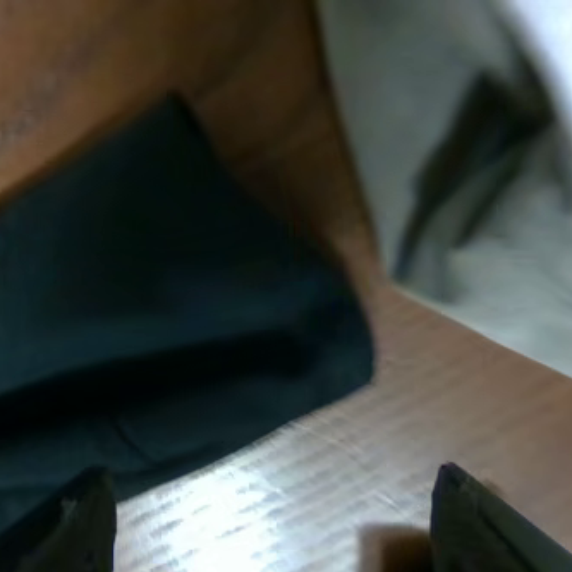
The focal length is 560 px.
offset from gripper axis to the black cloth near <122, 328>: left: 1.6 inches, up: 0.1 inches
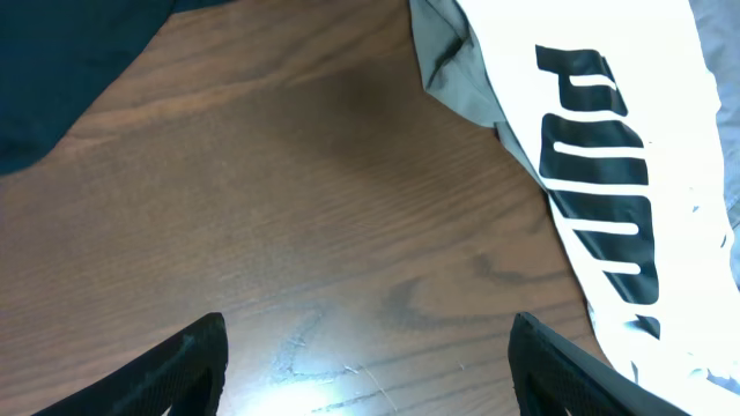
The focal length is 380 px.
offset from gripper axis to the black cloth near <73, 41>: left: 9.4 inches, up: 2.7 inches
